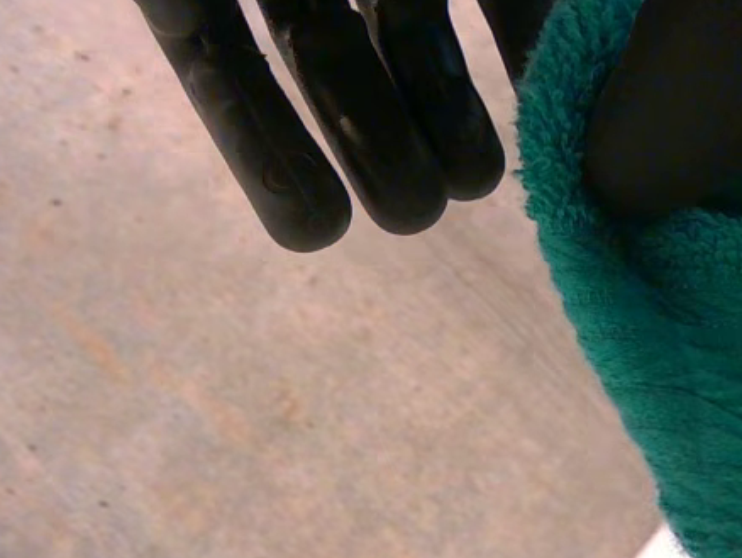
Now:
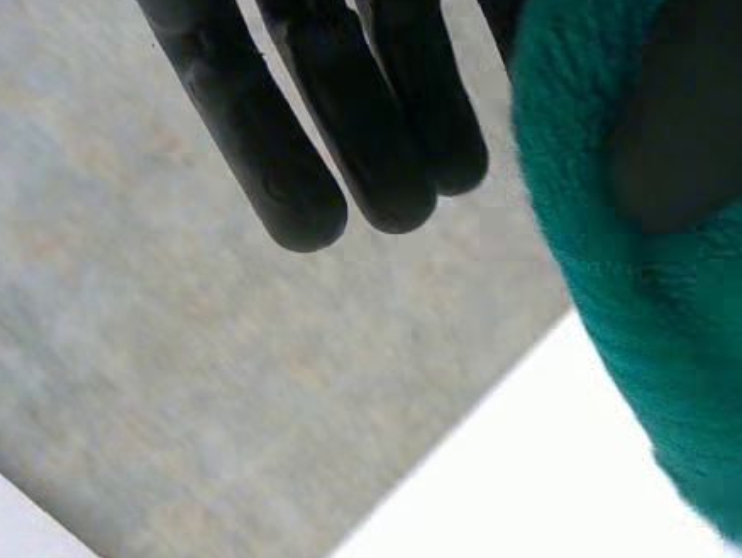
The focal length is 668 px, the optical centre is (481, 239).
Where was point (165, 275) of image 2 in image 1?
[285, 529]
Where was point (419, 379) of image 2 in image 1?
out of view
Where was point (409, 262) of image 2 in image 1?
[500, 504]
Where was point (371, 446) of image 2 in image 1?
out of view
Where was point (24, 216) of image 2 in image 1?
[166, 480]
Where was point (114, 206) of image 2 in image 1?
[243, 466]
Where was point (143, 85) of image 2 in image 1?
[271, 358]
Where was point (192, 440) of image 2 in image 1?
out of view
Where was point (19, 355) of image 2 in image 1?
out of view
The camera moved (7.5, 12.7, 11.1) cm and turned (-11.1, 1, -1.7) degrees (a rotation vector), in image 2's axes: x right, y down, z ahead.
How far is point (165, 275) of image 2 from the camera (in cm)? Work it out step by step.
Same point in image 1: (285, 529)
Lens distortion: small
With the camera's turn undone = (285, 529) rotated by (11.1, -1, 1.7) degrees = (278, 381)
Parallax in x = 278 - 165 = 113 px
Pixels from centre = 278 - 481 = -203 px
Depth = (focal length · move right - pixels from centre · move ahead) / parallax = (668 · 7.5 - (-203) · 11.1) / 113 = (5010 - (-2253.3)) / 113 = 7263.3 / 113 = 64.3 cm
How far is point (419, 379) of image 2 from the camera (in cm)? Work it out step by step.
Same point in image 1: out of view, so can't triangulate
Estimated depth ≈ 69.1 cm
